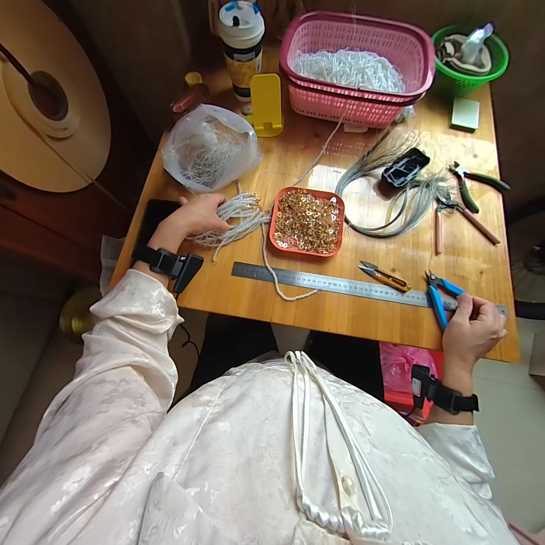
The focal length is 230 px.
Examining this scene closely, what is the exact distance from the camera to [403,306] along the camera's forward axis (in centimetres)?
44.2

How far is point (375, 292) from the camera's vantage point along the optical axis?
449mm

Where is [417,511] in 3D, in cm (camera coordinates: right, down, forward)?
(10.9, 17.9, 17.5)

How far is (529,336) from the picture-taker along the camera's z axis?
1.032 m

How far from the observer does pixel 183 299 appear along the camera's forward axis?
0.444m

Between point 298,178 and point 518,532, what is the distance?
4.795ft

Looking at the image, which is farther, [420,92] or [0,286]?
[0,286]

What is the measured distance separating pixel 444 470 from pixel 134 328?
380mm

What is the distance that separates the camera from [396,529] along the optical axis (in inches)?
6.40

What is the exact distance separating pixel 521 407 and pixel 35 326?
7.452 ft

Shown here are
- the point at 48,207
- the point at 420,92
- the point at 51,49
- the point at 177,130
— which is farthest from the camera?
the point at 48,207

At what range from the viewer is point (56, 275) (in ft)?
3.441

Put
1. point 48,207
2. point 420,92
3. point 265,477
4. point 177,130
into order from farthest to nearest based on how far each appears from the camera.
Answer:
point 48,207 → point 420,92 → point 177,130 → point 265,477

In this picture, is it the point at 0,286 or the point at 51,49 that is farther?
the point at 0,286

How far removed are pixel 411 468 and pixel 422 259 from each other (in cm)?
37.5

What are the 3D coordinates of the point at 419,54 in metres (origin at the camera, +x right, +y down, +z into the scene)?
(0.321, -0.476, 0.509)

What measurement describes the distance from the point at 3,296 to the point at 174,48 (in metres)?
1.049

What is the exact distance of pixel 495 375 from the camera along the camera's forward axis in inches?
45.48

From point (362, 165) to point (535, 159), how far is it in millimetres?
988

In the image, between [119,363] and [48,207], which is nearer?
[119,363]

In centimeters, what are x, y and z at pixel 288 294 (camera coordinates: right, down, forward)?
(3.1, 4.2, 44.6)

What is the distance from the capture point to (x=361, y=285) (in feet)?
1.479

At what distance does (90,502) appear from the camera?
0.133 metres
